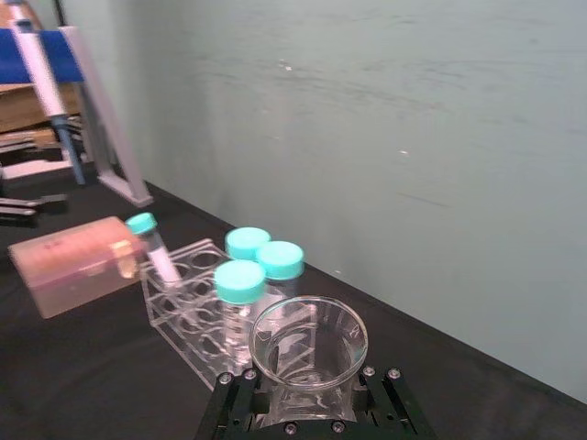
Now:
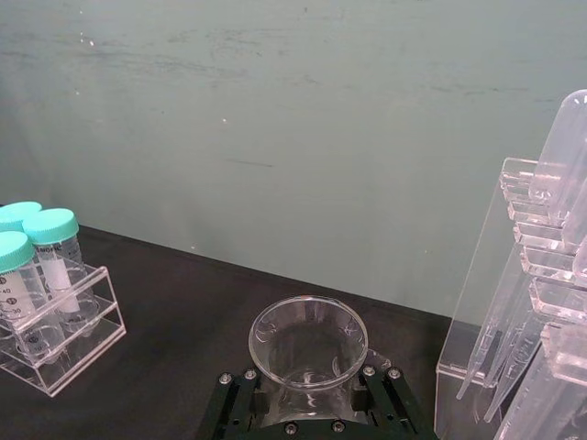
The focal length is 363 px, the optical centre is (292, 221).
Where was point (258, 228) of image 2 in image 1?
[415, 269]
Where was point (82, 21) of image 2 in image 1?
[284, 48]
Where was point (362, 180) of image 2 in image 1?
[565, 242]
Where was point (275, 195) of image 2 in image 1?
[444, 239]
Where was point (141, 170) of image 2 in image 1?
[306, 188]
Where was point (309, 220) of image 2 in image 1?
[480, 273]
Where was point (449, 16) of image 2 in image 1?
out of view
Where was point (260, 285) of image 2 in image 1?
[456, 357]
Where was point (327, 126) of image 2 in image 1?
[531, 174]
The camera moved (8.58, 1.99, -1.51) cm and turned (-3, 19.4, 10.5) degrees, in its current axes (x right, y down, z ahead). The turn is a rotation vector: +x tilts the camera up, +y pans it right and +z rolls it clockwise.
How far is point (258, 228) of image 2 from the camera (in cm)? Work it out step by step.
Match in image 1: (415, 269)
Lens distortion: small
With the camera's turn undone = (415, 269) rotated by (3, -19.4, -10.5) degrees = (293, 237)
Parallax in x = 293 − 258 = 35 px
Pixels from centre = 293 − 292 = 1 px
Depth = (focal length × move right − pixels from centre × move ahead) ÷ parallax = (363 × 8.58 − 1 × (-1.51)) ÷ 35 = (3114.54 − (-1.51)) ÷ 35 = 3116.05 ÷ 35 = 89.0 cm
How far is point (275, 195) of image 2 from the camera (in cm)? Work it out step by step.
Match in image 1: (444, 239)
Lens distortion: small
With the camera's turn undone = (444, 239) rotated by (3, -19.4, -10.5) degrees = (313, 204)
Parallax in x = 313 − 275 = 38 px
Pixels from centre = 313 − 292 = 21 px
Depth = (focal length × move right − pixels from centre × move ahead) ÷ parallax = (363 × 8.58 − 21 × (-1.51)) ÷ 38 = (3114.54 − (-31.71)) ÷ 38 = 3146.25 ÷ 38 = 82.8 cm
